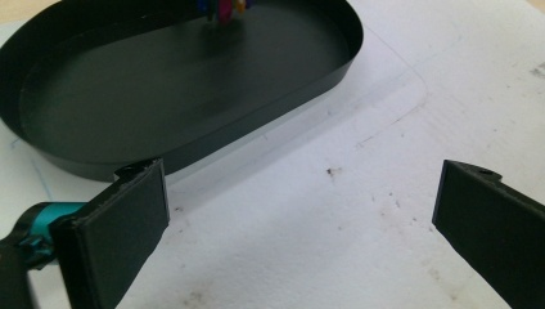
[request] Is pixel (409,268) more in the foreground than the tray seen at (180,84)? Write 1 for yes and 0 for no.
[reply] 1
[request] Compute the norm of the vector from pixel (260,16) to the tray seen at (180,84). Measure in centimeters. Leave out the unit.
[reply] 12.4
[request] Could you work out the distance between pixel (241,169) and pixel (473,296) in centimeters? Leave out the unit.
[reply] 18.7
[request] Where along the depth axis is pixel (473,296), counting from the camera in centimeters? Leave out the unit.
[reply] 19.4
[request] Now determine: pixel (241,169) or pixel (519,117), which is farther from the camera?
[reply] pixel (519,117)
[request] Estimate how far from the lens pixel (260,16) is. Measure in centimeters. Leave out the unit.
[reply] 29.1
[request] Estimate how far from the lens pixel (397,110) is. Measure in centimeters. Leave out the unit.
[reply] 26.7
